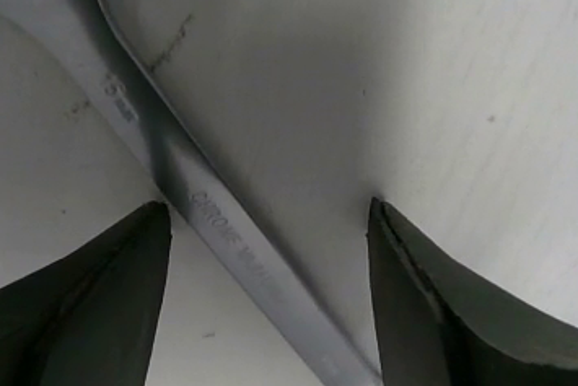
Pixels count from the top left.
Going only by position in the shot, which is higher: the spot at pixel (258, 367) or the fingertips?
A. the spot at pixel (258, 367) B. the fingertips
B
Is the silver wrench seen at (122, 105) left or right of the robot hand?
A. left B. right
A
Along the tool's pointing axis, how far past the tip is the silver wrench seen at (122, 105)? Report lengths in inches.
0.2 inches
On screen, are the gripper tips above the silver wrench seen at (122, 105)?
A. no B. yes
A
